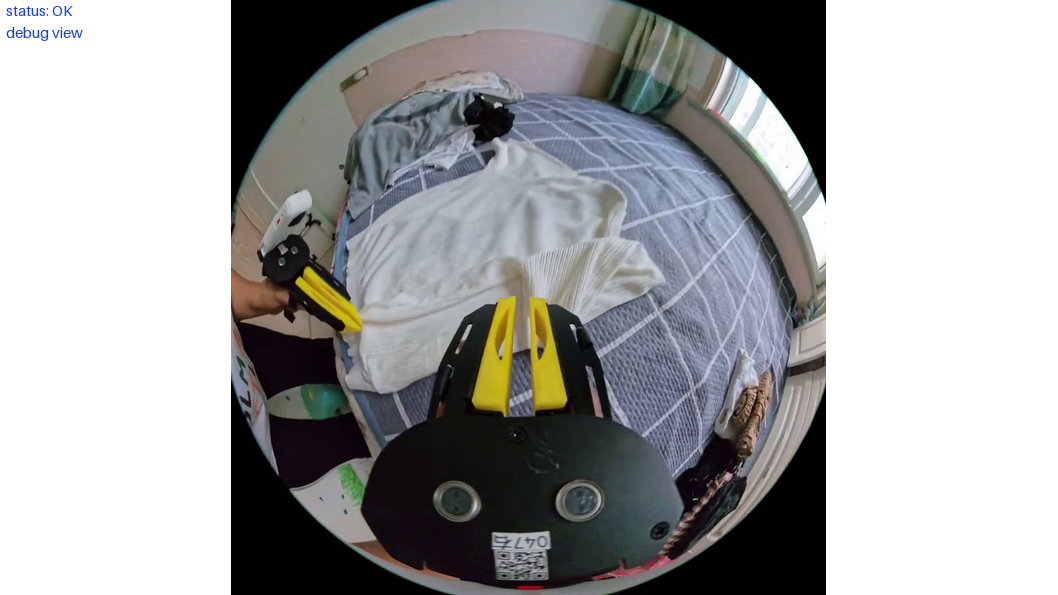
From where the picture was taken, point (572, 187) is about 29.8cm away.
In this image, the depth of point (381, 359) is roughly 19.0cm.
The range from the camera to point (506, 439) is 4.3cm.
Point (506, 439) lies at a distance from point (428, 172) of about 51.3cm.
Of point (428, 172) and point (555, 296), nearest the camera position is point (555, 296).
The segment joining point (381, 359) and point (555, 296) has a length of 27.6cm.
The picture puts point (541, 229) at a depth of 28.9cm.
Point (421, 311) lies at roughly 22.3cm from the camera.
